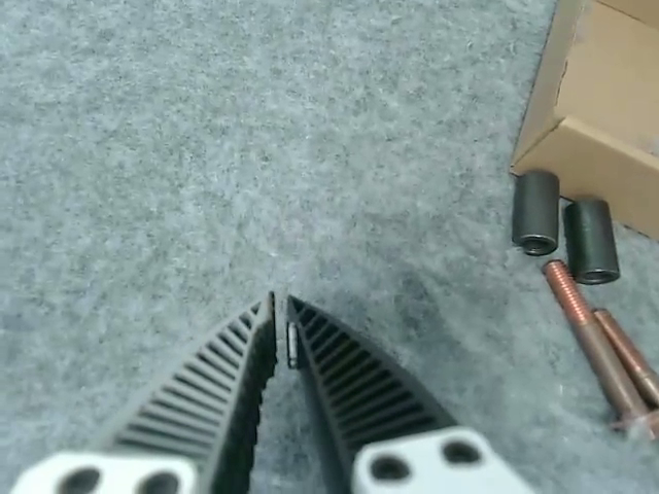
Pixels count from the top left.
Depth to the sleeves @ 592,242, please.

Approximately 7.6 inches

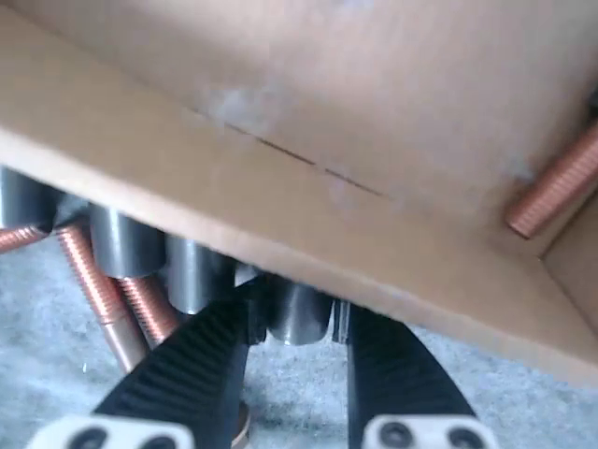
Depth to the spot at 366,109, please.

Approximately 4.1 inches

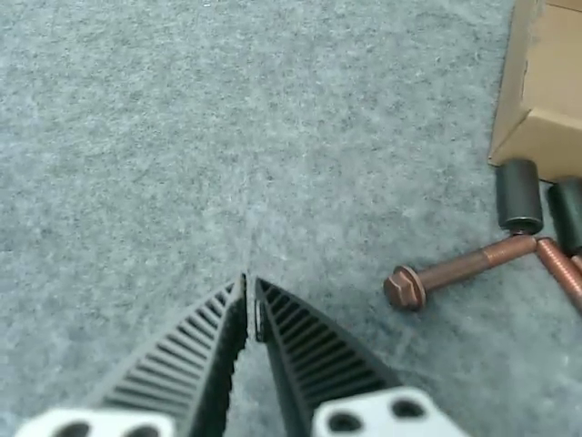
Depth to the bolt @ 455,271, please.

Approximately 6.6 inches

